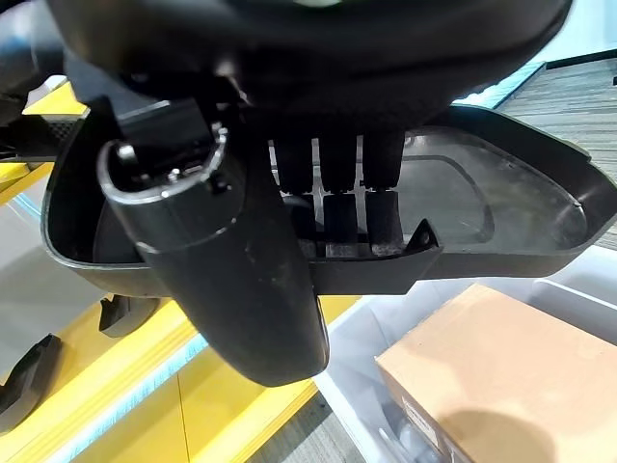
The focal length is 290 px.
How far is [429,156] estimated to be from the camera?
0.650 ft

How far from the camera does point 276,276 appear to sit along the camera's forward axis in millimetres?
67

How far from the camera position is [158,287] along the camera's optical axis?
0.362 ft

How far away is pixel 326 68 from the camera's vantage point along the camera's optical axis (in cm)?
4.9

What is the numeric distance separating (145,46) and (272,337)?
6.4 cm

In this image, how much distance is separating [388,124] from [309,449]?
3.052ft

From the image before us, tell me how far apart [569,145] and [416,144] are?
0.283 ft

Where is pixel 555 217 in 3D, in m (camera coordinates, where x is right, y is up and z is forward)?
(0.135, 0.012, 0.157)

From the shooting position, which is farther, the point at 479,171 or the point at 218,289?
the point at 479,171

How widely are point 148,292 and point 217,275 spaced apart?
0.069 m

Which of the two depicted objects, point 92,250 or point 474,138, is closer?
point 92,250

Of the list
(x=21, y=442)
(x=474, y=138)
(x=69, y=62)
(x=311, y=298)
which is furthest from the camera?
(x=21, y=442)

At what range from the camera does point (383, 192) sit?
0.116 m

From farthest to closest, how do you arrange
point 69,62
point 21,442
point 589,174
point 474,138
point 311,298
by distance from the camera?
point 21,442 > point 474,138 > point 589,174 > point 311,298 > point 69,62

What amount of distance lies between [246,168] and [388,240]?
0.205 ft

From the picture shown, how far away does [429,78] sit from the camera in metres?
0.051

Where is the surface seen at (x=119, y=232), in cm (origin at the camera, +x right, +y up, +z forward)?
(-8.6, 0.3, 13.3)

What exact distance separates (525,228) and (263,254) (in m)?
0.151

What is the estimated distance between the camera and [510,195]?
0.552 feet

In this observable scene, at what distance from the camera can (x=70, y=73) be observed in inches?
2.05

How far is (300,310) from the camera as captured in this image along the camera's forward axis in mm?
75

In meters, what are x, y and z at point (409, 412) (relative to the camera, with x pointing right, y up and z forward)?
(0.178, -0.298, 0.503)
